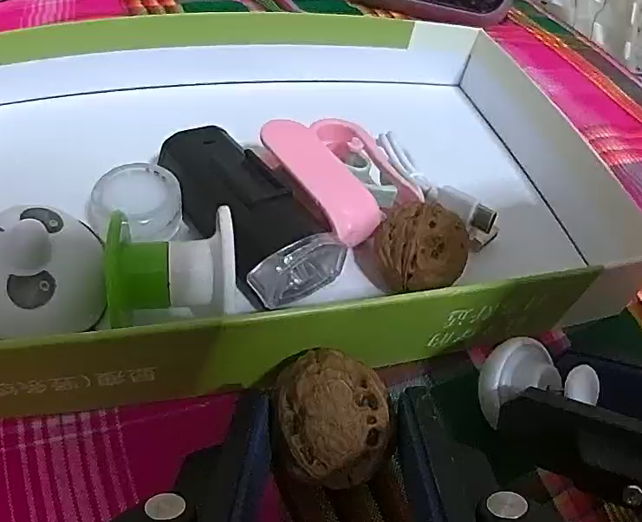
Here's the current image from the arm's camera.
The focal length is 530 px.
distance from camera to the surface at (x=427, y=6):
312 mm
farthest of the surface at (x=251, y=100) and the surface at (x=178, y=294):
The surface at (x=251, y=100)
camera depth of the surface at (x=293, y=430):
108 mm
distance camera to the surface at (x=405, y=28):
225 mm
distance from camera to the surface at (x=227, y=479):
86 mm
